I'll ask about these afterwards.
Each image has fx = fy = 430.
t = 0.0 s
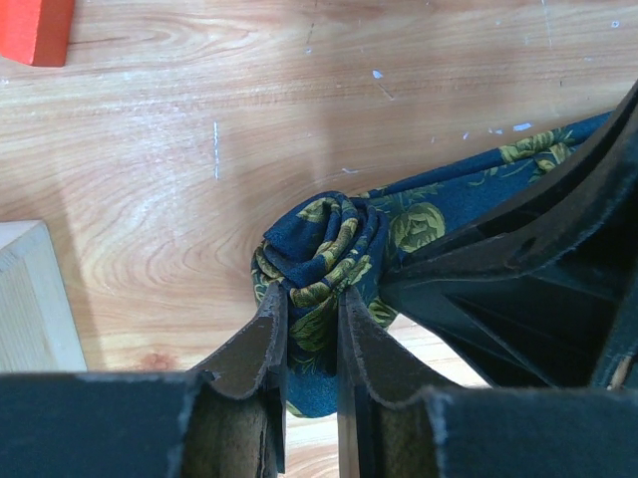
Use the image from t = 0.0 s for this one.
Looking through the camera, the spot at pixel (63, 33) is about 14.6 cm away.
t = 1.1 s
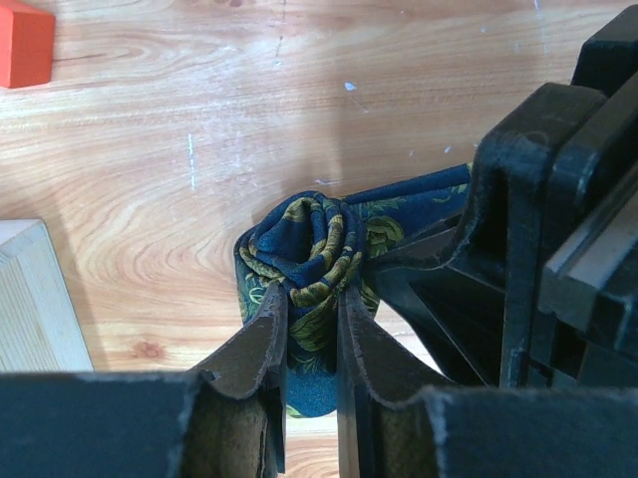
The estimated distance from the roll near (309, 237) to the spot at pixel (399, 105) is 6.5 cm.
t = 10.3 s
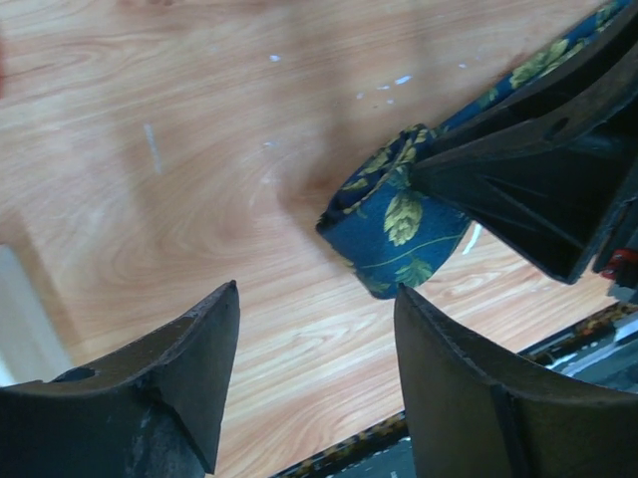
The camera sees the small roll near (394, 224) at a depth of 19.5 cm.
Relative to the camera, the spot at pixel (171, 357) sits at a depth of 8.3 cm.
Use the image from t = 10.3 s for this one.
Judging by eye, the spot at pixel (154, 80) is 19.0 cm from the camera.
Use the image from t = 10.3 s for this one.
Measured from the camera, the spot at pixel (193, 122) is 20.0 cm away.
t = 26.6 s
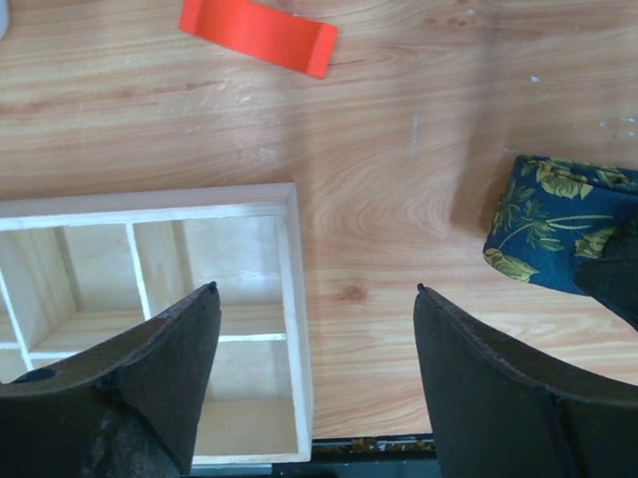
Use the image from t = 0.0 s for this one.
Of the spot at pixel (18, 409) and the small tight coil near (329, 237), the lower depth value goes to the spot at pixel (18, 409).
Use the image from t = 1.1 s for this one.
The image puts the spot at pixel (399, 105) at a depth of 17.0 cm.
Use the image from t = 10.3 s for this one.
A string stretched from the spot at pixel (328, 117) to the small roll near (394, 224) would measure 6.8 cm.
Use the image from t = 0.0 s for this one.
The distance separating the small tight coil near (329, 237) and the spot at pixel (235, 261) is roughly 6.2 cm.
